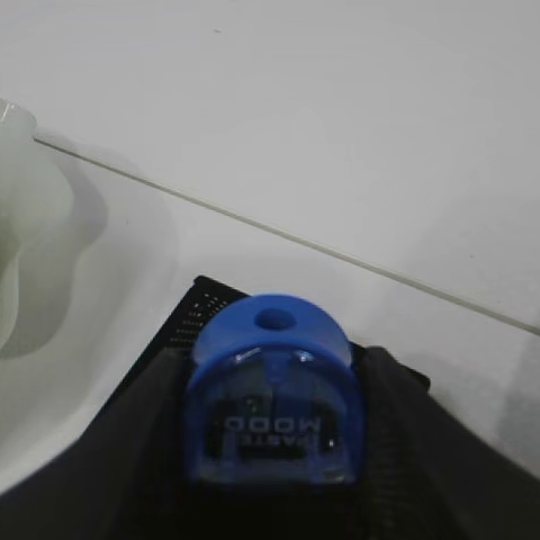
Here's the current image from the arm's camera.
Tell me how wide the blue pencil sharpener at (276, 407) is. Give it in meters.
0.03 m
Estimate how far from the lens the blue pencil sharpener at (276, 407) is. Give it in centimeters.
10 cm
